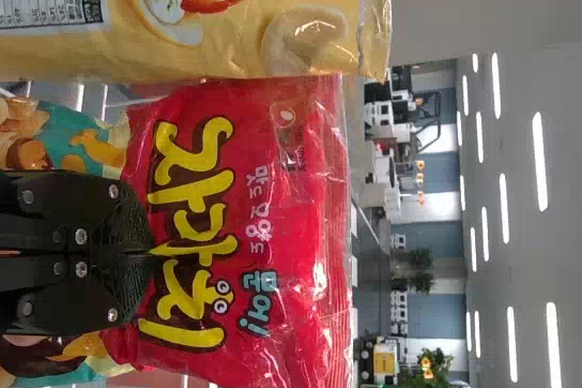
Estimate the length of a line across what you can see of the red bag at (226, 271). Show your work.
Real size ~ 13.6 cm
Opposite edges: (226, 80), (226, 386)
Size in the image = 386 - 80 = 306 px
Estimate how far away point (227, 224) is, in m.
0.17
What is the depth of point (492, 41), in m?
1.96
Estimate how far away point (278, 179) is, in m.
0.17
